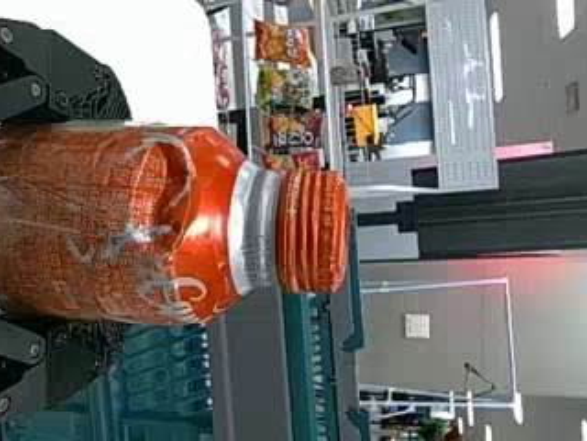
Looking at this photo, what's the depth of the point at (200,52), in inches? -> 26.5
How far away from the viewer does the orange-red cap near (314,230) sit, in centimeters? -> 12.4
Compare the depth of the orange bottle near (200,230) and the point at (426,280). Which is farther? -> point at (426,280)
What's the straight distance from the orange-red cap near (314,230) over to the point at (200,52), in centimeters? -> 64.2
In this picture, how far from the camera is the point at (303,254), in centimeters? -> 12.5
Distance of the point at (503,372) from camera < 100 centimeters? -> Nope
